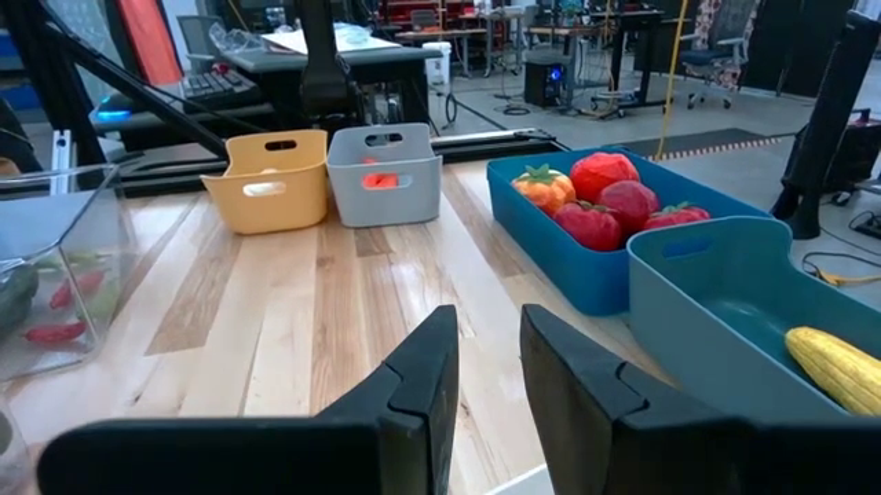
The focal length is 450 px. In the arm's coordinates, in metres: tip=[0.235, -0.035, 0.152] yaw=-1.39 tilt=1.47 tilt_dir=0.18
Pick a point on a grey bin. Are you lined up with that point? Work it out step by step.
Grey bin: at (393, 194)
Where the gripper would land, going straight down: below the image
Offset right in the image ~ -0.078 m
Offset up in the image ~ 0.417 m
Image right, in the arm's axes = (cos(yaw), sin(yaw)) = (cos(-1.39), sin(-1.39)) = (0.180, -0.984)
Image up, in the arm's axes = (-sin(yaw), cos(yaw)) = (0.984, 0.180)
Move = offset right * image right + offset up * image up = -0.078 * (0.180, -0.984) + 0.417 * (0.984, 0.180) = (0.396, 0.152) m
Goal = tip + move = (0.235, -0.035) + (0.396, 0.152) = (0.631, 0.117) m
Distance to move = sqrt(0.396**2 + 0.152**2) = 0.424 m
Lined up (within 0.02 m)? 0.424 >= 0.02, so no
